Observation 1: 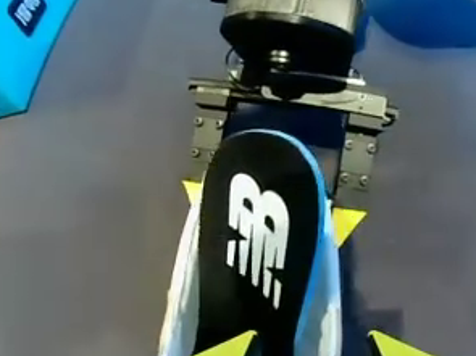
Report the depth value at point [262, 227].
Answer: 14.3 cm
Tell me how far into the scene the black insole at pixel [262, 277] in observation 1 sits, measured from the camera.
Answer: 14.2 cm
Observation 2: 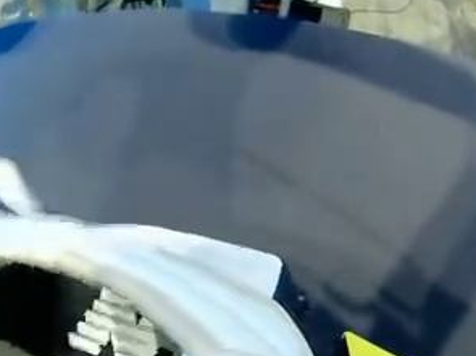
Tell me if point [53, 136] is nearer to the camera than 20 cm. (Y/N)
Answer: N
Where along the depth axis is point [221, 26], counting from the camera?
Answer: 43.2 cm
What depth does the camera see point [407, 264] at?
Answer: 30.9 cm
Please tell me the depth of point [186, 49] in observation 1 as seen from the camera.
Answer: 33.1 cm
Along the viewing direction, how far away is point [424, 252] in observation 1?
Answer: 22.8 cm
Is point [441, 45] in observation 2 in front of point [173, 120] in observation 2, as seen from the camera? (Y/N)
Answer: N
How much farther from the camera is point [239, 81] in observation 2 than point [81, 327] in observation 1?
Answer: 13.8 cm
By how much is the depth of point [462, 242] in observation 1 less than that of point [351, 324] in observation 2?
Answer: 6.7 cm
